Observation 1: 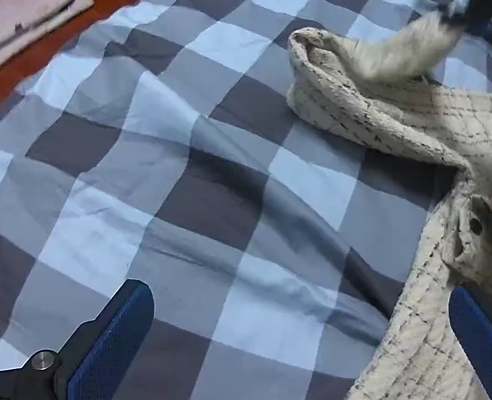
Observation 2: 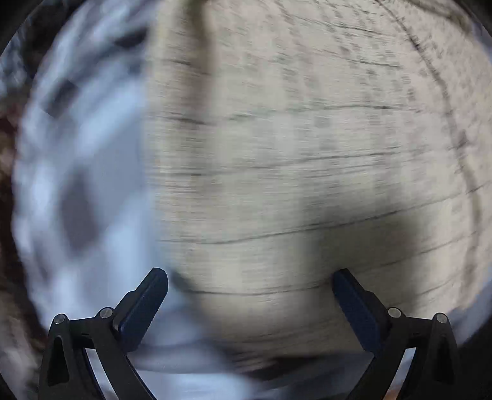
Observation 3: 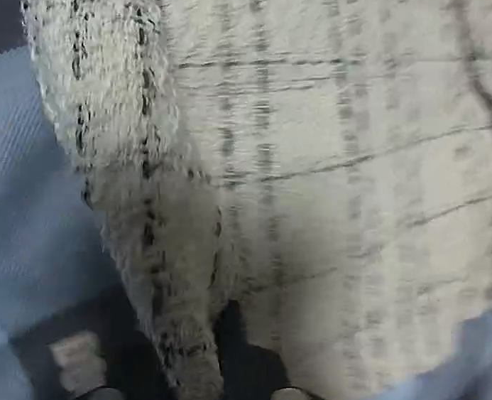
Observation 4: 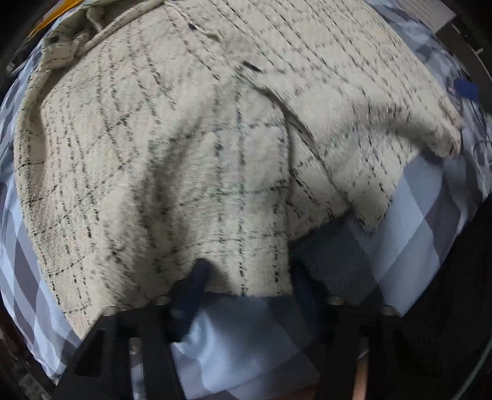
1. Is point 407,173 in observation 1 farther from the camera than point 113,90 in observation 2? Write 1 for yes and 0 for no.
1
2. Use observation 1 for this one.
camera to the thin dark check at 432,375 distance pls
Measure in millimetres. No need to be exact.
219
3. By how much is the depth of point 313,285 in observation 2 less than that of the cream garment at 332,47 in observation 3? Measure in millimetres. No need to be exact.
39
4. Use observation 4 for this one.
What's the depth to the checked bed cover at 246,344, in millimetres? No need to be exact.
95
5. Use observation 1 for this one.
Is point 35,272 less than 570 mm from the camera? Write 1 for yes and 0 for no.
1
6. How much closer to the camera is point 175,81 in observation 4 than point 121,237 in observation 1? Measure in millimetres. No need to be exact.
168
